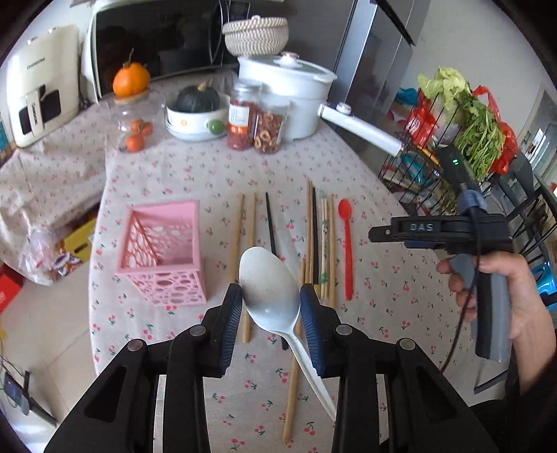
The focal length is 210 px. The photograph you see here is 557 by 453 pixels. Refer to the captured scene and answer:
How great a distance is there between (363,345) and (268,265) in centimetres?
7.5

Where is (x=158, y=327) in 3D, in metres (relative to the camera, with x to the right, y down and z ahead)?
(-0.134, 0.109, 0.211)

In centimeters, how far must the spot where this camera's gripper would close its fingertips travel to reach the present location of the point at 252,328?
12.9

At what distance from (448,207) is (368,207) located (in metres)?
0.23

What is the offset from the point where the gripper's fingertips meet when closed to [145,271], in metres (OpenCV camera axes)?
(-0.102, -0.005, 0.019)

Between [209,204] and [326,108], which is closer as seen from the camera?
[209,204]

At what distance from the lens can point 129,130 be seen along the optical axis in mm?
345

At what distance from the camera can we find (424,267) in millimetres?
321

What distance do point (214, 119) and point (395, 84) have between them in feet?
3.95

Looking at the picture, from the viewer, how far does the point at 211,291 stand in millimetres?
252

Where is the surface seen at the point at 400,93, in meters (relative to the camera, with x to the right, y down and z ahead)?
(1.533, -1.700, 1.795)

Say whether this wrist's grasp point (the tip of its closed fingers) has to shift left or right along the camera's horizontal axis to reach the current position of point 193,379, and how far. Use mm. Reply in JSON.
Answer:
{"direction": "left", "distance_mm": 23}

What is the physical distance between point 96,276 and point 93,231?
1.274 ft

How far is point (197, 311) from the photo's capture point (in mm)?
233

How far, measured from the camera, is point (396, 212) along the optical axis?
0.41 metres

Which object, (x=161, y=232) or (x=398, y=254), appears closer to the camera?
(x=161, y=232)

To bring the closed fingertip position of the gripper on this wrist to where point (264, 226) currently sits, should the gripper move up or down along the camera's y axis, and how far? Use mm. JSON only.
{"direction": "up", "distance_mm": 48}

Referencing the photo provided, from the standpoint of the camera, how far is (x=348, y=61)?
47.6 centimetres

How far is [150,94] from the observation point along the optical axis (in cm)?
33.4

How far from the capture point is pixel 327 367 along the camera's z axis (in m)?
0.06

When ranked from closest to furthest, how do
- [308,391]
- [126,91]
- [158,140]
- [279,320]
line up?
[279,320]
[308,391]
[126,91]
[158,140]

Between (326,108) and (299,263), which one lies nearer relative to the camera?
(299,263)

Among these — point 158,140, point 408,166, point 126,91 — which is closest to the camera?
point 126,91

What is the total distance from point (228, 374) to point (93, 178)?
0.62 m

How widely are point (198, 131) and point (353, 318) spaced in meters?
0.44

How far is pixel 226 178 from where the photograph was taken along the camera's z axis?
374 millimetres

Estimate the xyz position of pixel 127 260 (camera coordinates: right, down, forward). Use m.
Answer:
(-0.132, 0.023, 0.162)
